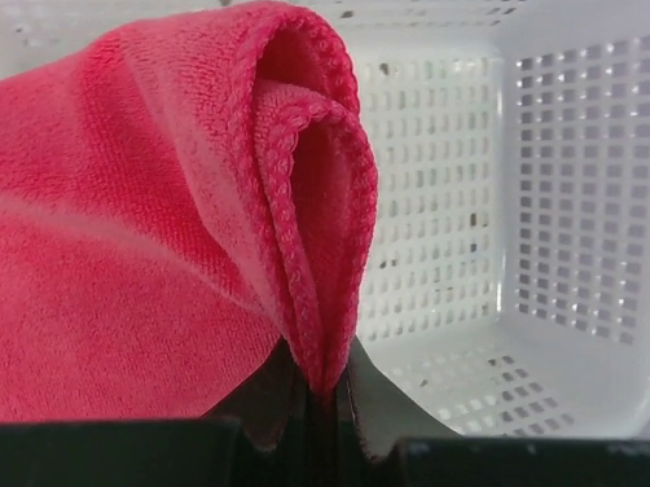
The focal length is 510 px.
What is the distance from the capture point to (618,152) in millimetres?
274

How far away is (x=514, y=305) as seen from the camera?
0.346m

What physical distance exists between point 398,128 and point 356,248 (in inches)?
8.79

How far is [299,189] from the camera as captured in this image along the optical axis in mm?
117

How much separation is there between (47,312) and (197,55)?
0.396ft

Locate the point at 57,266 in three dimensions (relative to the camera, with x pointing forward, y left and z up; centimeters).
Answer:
(17.7, 9.4, -0.8)

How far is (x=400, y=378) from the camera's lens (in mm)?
316

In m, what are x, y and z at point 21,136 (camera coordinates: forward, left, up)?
(0.167, 0.099, 0.035)

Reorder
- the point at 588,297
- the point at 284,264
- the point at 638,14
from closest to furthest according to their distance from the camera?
the point at 284,264 → the point at 638,14 → the point at 588,297

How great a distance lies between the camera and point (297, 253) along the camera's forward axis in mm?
96

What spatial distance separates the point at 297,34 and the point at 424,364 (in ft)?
0.869

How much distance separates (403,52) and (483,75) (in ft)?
0.186

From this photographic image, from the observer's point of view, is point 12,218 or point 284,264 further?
point 12,218

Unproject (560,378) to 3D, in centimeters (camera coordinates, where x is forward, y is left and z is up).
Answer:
(30.6, -14.4, -8.3)

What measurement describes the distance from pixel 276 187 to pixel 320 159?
20mm

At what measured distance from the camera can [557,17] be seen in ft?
0.917

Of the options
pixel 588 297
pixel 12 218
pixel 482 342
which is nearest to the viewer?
pixel 12 218

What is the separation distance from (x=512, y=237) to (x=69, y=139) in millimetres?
275

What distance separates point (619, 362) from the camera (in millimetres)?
287

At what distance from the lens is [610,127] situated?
276 millimetres

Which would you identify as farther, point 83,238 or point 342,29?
point 342,29

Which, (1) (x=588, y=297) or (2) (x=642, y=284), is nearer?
(2) (x=642, y=284)

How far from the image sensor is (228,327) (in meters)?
0.171
